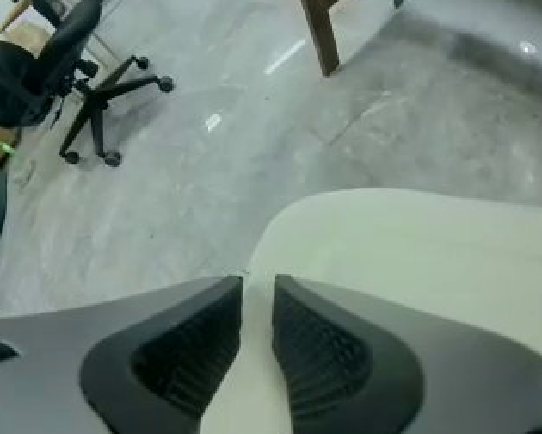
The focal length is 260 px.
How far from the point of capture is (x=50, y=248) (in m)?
0.963

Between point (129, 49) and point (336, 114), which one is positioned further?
point (129, 49)

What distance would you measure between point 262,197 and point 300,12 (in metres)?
0.800

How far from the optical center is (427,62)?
58.0cm

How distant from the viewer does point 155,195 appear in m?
0.811

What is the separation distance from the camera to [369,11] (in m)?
0.708

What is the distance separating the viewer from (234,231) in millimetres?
668

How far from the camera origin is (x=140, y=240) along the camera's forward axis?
78.0 centimetres

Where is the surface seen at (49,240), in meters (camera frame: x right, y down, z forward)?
(-0.995, 0.162, 0.986)

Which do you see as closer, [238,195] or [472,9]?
[472,9]

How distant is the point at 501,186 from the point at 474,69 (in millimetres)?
344

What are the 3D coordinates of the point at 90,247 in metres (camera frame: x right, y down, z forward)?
(-0.659, 0.141, 0.863)

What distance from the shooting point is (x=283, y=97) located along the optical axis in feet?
2.406

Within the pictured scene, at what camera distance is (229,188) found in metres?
0.710

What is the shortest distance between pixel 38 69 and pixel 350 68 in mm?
1022

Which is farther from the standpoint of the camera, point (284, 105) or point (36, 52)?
point (36, 52)

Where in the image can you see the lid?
[451,264]

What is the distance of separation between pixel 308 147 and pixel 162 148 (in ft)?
1.784
